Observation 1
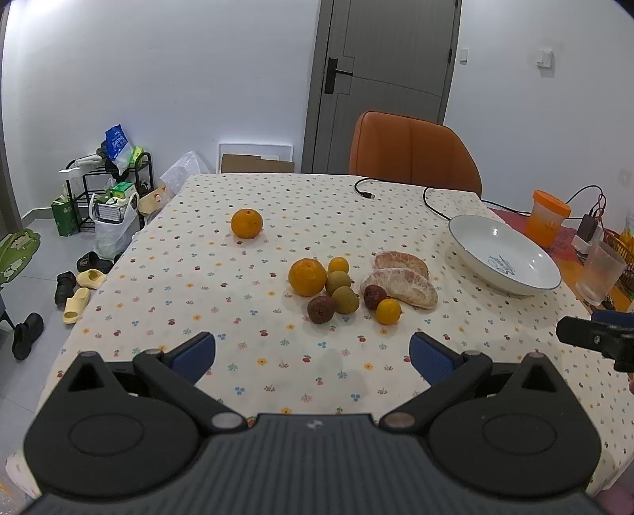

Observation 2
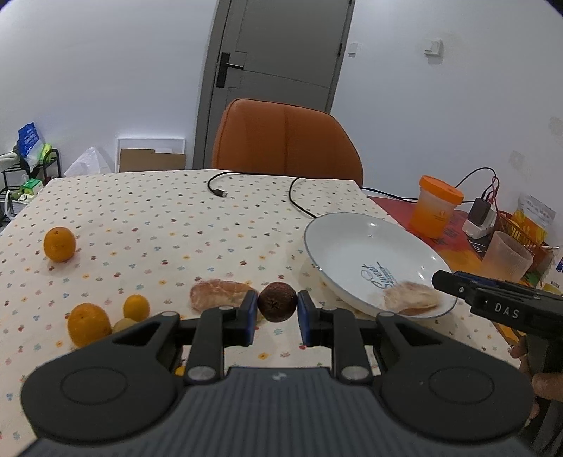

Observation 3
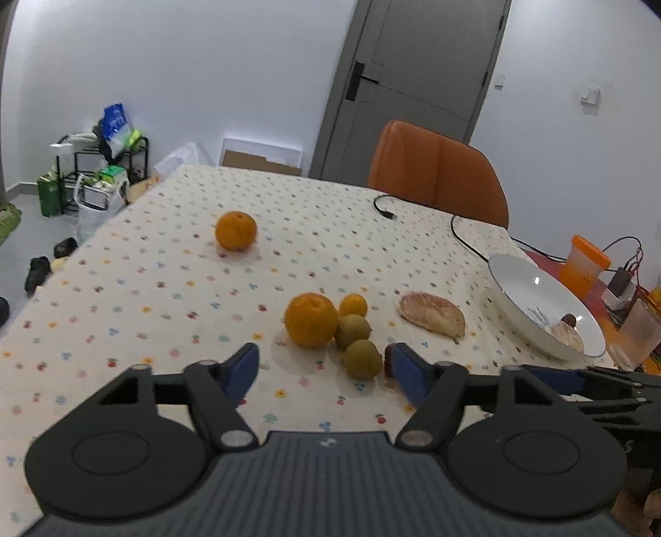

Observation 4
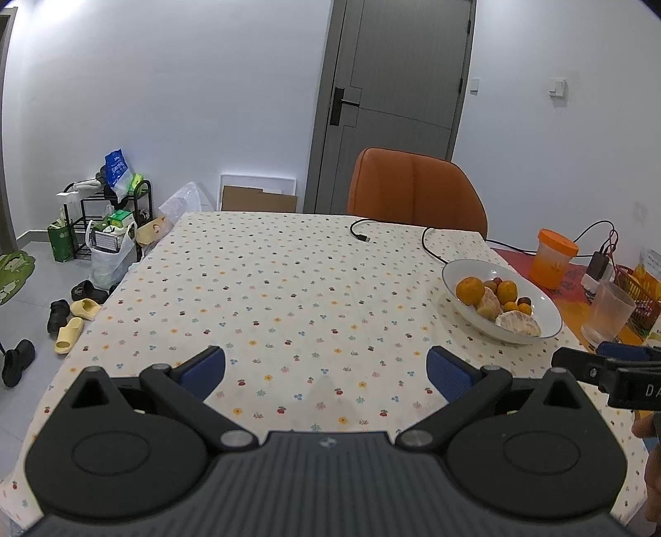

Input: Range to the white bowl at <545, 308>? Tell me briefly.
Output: 0.399 m, roughly.
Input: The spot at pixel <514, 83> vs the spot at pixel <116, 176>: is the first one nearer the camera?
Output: yes
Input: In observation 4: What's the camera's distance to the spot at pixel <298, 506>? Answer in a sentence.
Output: It's roughly 0.041 m from the lens.
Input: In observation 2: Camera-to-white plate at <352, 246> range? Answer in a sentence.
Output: The camera is 0.355 m from the white plate at <352, 246>.
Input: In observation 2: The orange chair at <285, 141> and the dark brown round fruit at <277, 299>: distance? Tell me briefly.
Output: Close to 0.631 m.
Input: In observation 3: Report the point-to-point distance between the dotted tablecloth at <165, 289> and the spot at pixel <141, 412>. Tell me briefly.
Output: Just about 0.188 m.
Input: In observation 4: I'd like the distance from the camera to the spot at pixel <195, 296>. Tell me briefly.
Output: Approximately 0.358 m.
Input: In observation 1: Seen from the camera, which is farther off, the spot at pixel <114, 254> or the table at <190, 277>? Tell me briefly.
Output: Looks like the spot at pixel <114, 254>.
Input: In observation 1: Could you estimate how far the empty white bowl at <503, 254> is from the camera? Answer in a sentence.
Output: I'd say 0.430 m.
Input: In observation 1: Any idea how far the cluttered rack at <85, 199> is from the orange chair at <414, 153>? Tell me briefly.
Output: 2.118 m or so.
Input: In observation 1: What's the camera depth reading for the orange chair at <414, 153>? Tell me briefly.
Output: Depth: 0.796 m.
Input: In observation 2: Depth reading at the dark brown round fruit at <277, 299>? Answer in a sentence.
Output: It's roughly 0.145 m from the lens.
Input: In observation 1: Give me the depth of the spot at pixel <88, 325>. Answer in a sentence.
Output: It's roughly 0.222 m from the lens.
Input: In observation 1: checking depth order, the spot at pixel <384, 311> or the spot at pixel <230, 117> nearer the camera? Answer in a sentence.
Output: The spot at pixel <384, 311> is closer to the camera.
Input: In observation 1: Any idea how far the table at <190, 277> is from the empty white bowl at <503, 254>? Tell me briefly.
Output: approx 0.478 m
